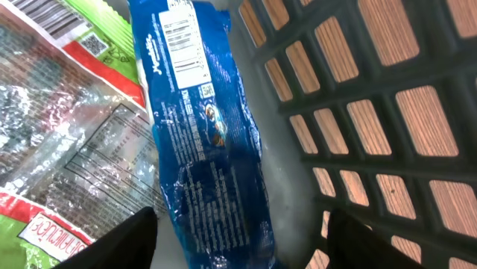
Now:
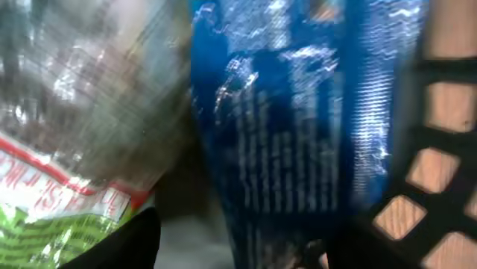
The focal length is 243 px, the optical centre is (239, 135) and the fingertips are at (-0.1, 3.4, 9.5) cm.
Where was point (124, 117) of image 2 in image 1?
[123, 202]
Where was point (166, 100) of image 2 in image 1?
[147, 191]
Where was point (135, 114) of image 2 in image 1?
[129, 200]
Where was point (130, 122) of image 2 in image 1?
[127, 205]
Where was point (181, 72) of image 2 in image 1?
[155, 176]
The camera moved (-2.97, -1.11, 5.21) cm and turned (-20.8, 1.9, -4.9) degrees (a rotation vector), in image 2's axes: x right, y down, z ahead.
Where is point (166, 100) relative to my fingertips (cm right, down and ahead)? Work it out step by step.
In image 1: (147, 191)
Lens distortion: small
Corrected for the turn = (147, 191) rotated by (20.8, -1.9, 4.9) degrees = (138, 93)
Shift in x = 138 - 166 = -28 px
Pixels from centre = 138 - 239 = -101 px
Depth = (focal length · move right - pixels from centre · move ahead) / shift = (243 · (-2.97) - (-101) · 5.21) / (-28) = (-721.71 - (-526.21)) / (-28) = -195.5 / (-28) = 7.0 cm
Right of the camera = (x - centre x) · depth / focal length = (166 - 239) · 7.0 / 243 = -2.1 cm
Down from the camera = (y - centre y) · depth / focal length = (100 - 135) · 7.0 / 243 = -1.0 cm
Offset = (right, down, depth) - fingertips = (-2.1, -1.0, 7.0) - (-0.1, 3.4, 9.5) = (-2.0, -4.4, -2.5) cm
Would closing now pinch that exact spot? no
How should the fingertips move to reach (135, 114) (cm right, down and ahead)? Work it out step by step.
In image 1: (129, 200)
Lens distortion: small
Corrected for the turn = (129, 200) rotated by (20.8, -1.9, 4.9) degrees = (120, 101)
Shift in x = 120 - 135 = -15 px
Pixels from centre = 120 - 239 = -119 px
Depth = (focal length · move right - pixels from centre · move ahead) / shift = (243 · (-2.97) - (-119) · 5.21) / (-15) = (-721.71 - (-619.99)) / (-15) = -101.72 / (-15) = 6.8 cm
Right of the camera = (x - centre x) · depth / focal length = (135 - 239) · 6.8 / 243 = -2.9 cm
Down from the camera = (y - centre y) · depth / focal length = (114 - 135) · 6.8 / 243 = -0.6 cm
Offset = (right, down, depth) - fingertips = (-2.9, -0.6, 6.8) - (-0.1, 3.4, 9.5) = (-2.8, -4.0, -2.7) cm
Would closing now pinch that exact spot? no
